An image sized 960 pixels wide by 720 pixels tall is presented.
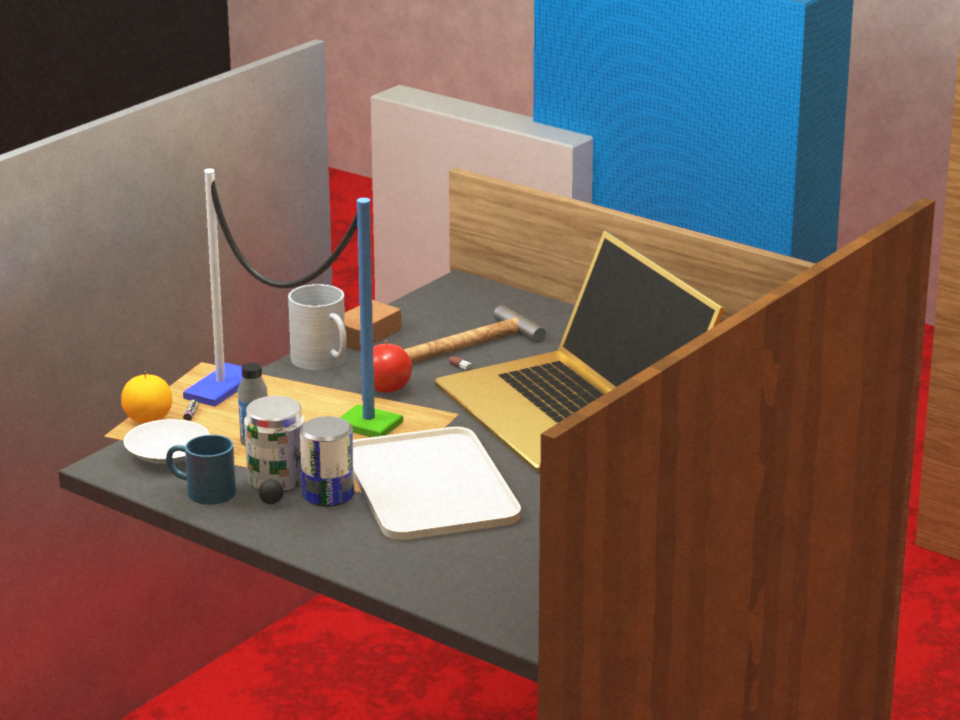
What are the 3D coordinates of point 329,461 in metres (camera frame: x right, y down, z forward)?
(-0.210, 0.142, 3.279)

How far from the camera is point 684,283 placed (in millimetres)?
3523

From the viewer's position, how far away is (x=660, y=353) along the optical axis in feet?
11.614

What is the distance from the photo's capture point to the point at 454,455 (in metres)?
3.449

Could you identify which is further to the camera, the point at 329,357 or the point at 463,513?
the point at 329,357

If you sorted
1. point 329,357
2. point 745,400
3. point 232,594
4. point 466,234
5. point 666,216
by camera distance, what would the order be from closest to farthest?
point 745,400 → point 329,357 → point 466,234 → point 232,594 → point 666,216

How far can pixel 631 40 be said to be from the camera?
4.569 meters

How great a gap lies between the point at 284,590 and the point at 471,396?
0.987 m

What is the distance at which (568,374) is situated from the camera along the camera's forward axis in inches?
144.70

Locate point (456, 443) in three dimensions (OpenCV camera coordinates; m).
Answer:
(-0.035, 0.124, 3.483)

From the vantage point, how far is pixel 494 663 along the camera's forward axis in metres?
2.991

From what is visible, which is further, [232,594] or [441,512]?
[232,594]

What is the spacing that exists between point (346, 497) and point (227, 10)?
3.620 meters

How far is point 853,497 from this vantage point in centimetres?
351.7

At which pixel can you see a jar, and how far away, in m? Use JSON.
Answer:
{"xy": [274, 441], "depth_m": 3.309}

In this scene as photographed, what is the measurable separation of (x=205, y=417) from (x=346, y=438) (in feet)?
1.219

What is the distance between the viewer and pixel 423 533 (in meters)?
3.232

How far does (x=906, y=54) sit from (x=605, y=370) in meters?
2.113
